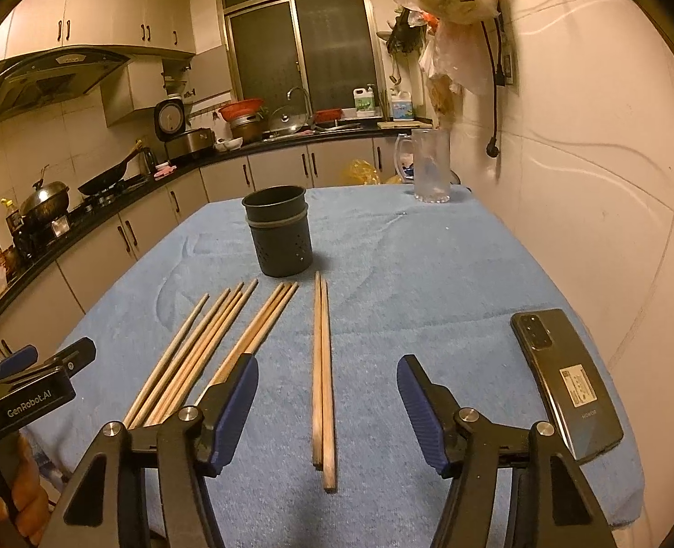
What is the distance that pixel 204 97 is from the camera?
1.70 m

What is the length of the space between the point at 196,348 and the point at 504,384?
29.1 cm

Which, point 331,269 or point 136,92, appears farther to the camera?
point 136,92

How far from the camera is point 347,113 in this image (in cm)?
183.0

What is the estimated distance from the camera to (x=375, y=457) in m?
0.15

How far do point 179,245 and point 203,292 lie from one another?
0.727 ft

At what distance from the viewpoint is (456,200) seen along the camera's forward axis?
1.770ft

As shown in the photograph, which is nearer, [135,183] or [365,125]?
[135,183]

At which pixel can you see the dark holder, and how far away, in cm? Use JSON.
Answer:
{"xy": [280, 236], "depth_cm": 32.4}

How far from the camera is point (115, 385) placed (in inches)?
8.27

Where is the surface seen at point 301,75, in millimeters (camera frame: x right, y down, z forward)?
(-247, -1489, 1692)

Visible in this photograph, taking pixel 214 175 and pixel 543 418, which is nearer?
pixel 543 418

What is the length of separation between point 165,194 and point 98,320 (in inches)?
46.84

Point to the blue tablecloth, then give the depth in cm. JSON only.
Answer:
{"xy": [423, 268], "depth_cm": 33.8}

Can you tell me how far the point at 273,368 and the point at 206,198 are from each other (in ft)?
5.62

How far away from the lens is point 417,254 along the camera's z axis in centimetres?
36.7

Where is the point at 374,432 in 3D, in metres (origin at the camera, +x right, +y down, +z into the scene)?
(0.027, 0.110, 0.172)

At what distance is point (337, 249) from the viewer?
0.40 meters

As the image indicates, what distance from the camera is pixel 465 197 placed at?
553mm
